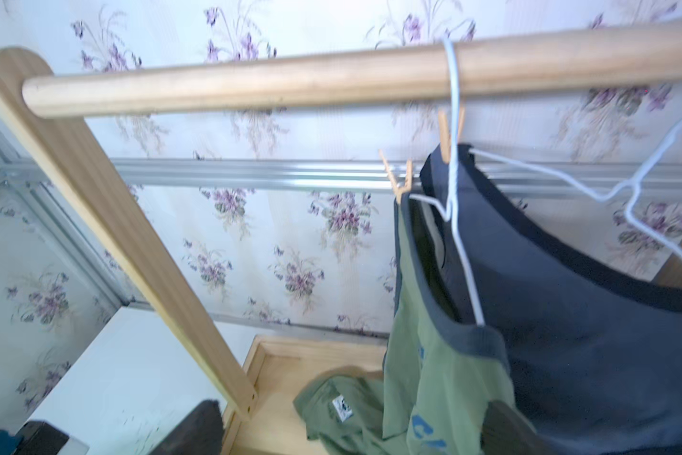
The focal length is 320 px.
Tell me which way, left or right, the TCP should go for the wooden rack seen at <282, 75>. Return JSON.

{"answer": "left"}

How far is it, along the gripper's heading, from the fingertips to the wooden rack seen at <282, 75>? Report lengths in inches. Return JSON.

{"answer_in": 6}

